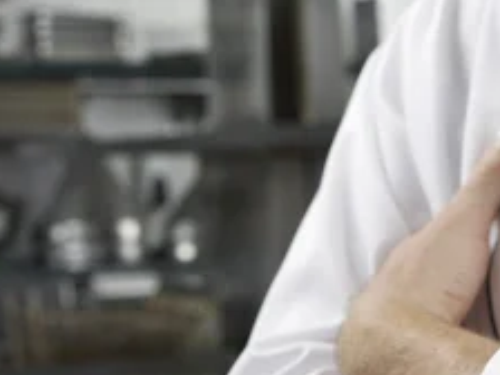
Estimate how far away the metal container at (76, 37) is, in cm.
282.2
